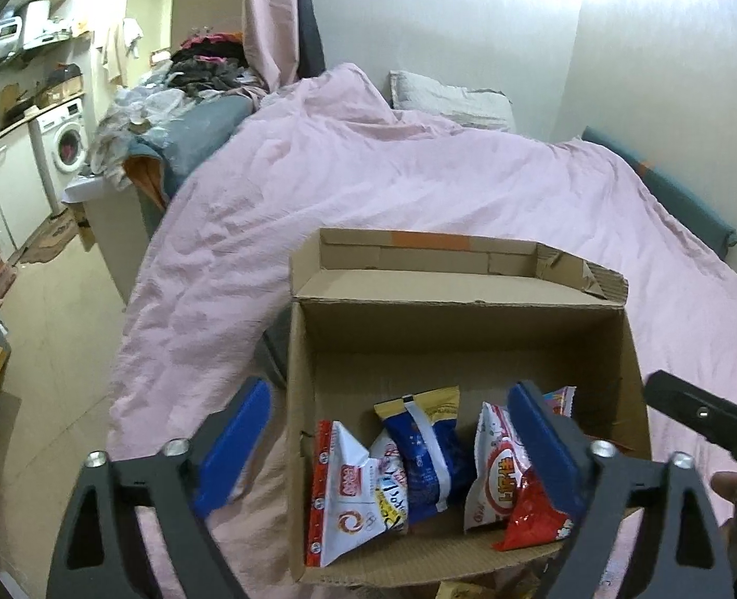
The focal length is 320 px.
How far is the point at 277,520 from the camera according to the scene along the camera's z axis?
0.690 ft

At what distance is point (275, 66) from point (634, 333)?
1.06 metres

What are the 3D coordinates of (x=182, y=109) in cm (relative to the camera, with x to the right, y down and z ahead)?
(-42.6, -42.2, 53.8)

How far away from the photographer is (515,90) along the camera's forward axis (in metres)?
1.29

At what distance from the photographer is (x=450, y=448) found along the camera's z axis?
9.03 inches

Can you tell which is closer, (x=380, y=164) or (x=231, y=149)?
(x=231, y=149)

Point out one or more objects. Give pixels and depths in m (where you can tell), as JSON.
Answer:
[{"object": "washing machine", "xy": [67, 142]}, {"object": "open cardboard box", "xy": [458, 335], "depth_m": 0.258}, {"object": "pillow", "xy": [449, 100], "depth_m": 1.228}, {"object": "red cartoon packet", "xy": [531, 516], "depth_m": 0.161}, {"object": "red circle", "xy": [495, 475], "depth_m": 0.199}]

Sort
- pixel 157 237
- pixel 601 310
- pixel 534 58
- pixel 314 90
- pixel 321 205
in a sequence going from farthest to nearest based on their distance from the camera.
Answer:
pixel 534 58, pixel 314 90, pixel 321 205, pixel 157 237, pixel 601 310

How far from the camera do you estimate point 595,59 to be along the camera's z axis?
960mm

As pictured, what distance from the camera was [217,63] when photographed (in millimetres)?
596

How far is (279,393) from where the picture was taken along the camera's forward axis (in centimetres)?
29.8

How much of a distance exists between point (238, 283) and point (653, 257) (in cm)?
88.3

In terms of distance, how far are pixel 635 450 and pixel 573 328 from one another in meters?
0.13

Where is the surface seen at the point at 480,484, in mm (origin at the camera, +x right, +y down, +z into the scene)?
(83, 142, 204)

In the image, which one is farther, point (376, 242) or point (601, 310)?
point (376, 242)

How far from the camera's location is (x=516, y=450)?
0.21 meters

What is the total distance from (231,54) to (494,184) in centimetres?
80.6

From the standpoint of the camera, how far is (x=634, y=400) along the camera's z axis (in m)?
0.19
